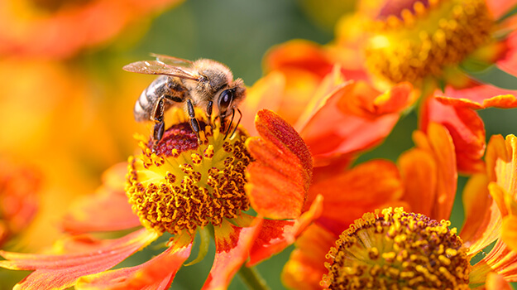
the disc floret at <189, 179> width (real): 1.4 centimeters
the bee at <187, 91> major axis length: 1.4 centimeters
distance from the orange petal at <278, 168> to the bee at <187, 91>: 2.3 centimeters
